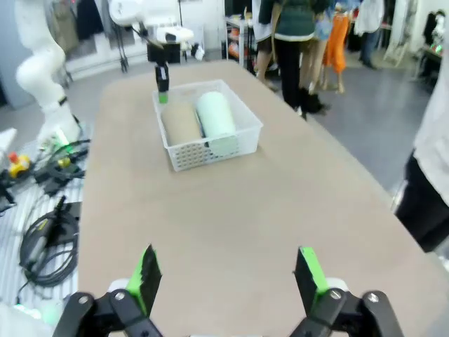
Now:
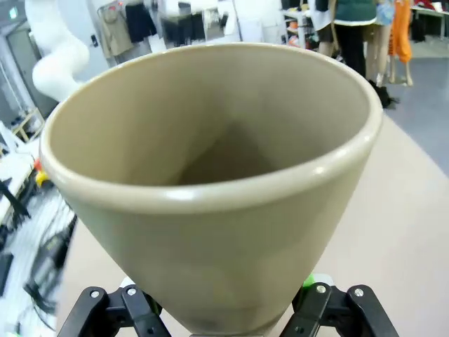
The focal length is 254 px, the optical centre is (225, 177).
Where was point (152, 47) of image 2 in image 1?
[97, 45]
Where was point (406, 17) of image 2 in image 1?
[343, 32]
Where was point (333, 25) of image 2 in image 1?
[273, 39]
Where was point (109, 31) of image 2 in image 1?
[58, 27]
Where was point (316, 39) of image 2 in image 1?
[255, 48]
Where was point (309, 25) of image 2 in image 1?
[250, 33]
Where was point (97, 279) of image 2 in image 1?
[111, 235]
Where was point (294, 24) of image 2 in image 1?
[235, 31]
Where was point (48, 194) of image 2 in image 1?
[23, 184]
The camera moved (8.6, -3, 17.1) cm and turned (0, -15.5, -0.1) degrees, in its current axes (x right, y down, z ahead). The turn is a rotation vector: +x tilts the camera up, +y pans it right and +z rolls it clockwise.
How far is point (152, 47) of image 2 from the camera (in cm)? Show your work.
Match in image 1: (97, 45)
Lens distortion: too large to triangulate
Depth ≈ 354.3 cm
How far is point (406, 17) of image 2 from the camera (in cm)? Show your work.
Match in image 1: (343, 32)
Lens distortion: too large to triangulate
Depth ≈ 160.0 cm
